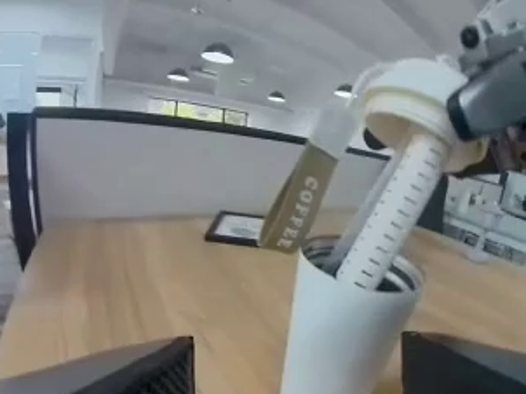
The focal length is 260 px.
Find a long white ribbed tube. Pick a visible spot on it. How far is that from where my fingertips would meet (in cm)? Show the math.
Where the fingertips would meet: pixel (319, 334), depth ≈ 11.0 cm
Long white ribbed tube: pixel (408, 190), depth ≈ 13.2 cm
Ahead = object depth - fingertip depth = 13.2 - 11.0 = 2.2 cm
Right of the fingertips ≈ 4.8 cm
Down from the fingertips ≈ -6.6 cm
Straight-line distance = √(ahead² + right² + down²) = √(2.2² + 4.8² + (-6.6)²) = 8.5 cm
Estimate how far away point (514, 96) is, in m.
0.099
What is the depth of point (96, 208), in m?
0.545
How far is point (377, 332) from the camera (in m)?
0.142
